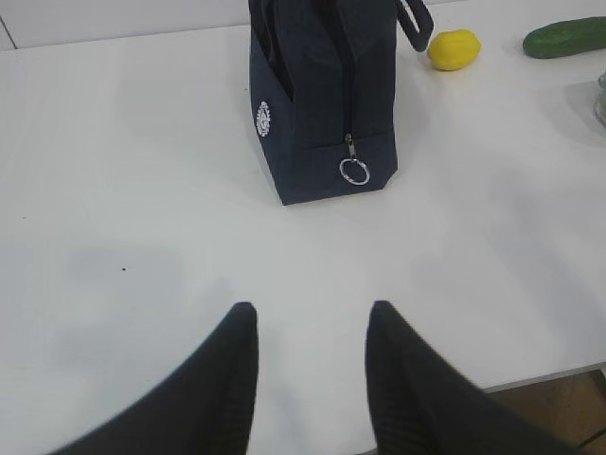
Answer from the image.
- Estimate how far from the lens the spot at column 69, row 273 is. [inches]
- 16.9 in
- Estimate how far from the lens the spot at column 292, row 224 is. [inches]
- 18.2 in
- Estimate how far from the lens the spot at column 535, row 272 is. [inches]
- 16.9 in
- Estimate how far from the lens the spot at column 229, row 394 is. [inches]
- 3.3 in
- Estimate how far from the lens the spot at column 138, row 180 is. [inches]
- 19.8 in
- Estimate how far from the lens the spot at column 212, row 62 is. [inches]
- 25.4 in
